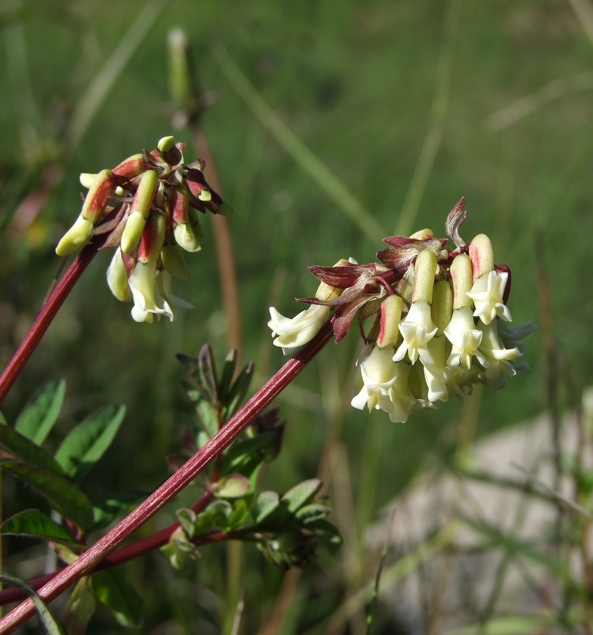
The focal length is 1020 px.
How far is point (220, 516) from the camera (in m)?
0.152
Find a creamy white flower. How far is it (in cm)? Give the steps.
Location: (386, 385)
Edge pixels: (364, 349), (406, 420)
Apparent size = sqrt((406 - 364)**2 + (420 - 349)**2) = 82 px
Real size ~ 1.2 cm
Distance from the camera = focal length * real size / apparent size = 1020 * 1.2 / 82 = 14.9 cm
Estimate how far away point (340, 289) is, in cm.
14.5
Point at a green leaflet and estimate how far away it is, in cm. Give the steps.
Location: (90, 441)
Edge pixels: (65, 470), (119, 406)
Apparent size = sqrt((119 - 65)**2 + (470 - 406)**2) = 84 px
Real size ~ 1.5 cm
Distance from the camera = focal length * real size / apparent size = 1020 * 1.5 / 84 = 18.2 cm
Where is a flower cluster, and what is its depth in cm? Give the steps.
Location: (418, 319)
Edge pixels: (270, 322), (531, 322)
Apparent size = 531 - 270 = 261 px
Real size ~ 3.7 cm
Distance from the camera = focal length * real size / apparent size = 1020 * 3.7 / 261 = 14.5 cm
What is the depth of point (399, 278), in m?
0.148
